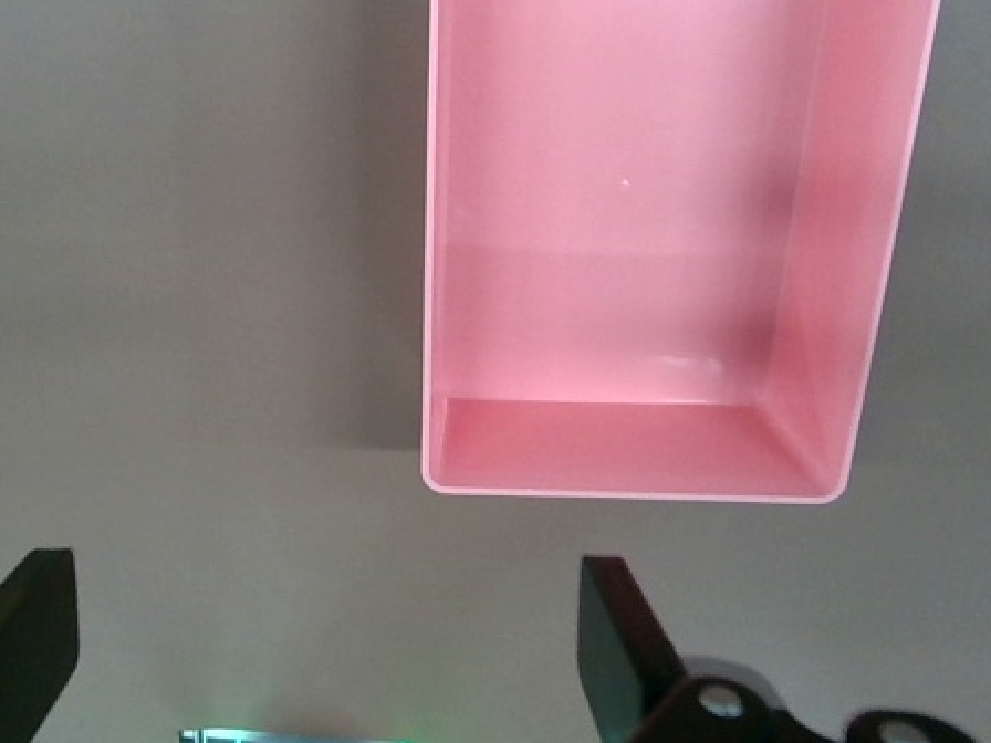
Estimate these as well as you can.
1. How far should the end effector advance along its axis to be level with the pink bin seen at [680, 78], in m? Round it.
0.36 m
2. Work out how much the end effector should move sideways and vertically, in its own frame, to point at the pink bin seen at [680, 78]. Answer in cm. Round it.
right 19 cm / up 13 cm
